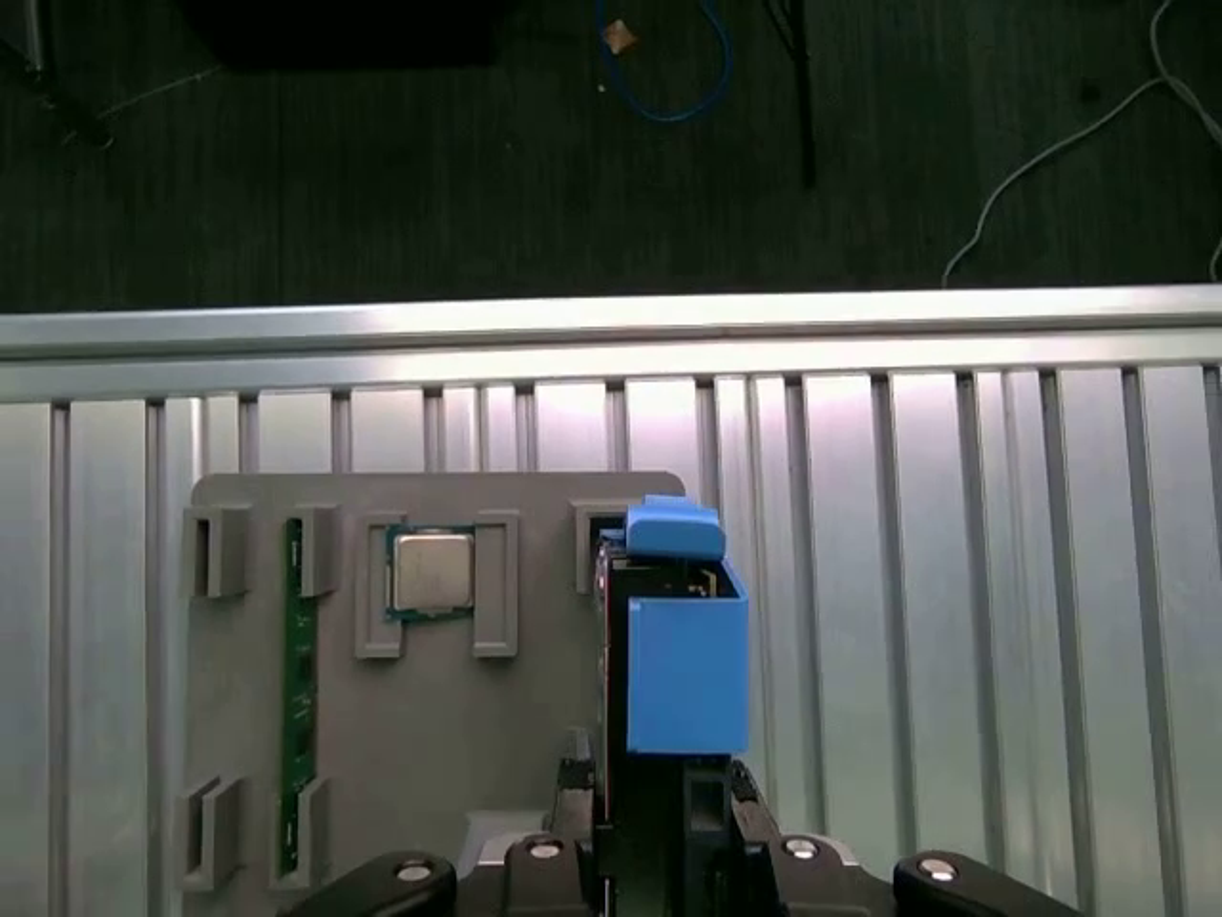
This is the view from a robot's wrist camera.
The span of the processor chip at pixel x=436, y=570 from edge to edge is 3.2 centimetres.
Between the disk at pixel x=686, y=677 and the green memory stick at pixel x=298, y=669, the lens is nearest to the disk.
